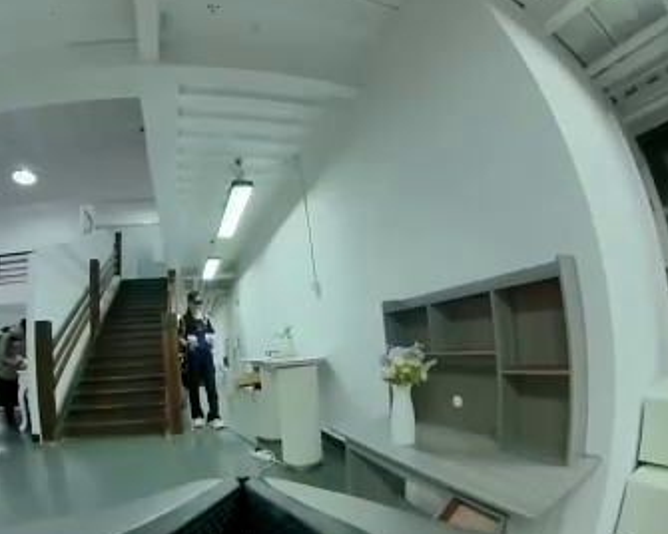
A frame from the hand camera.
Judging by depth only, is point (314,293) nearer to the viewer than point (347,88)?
Nope
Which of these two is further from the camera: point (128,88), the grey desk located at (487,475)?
Point (128,88)
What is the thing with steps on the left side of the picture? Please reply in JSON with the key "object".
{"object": "staircase"}
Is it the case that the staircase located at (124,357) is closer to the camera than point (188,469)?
Nope
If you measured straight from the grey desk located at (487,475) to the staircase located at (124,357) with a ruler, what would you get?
390 centimetres
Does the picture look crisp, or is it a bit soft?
A bit soft
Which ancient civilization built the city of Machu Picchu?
The Inca
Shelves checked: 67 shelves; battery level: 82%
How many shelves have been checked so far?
So far, 67 shelves have been checked.
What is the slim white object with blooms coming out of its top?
A flower vase
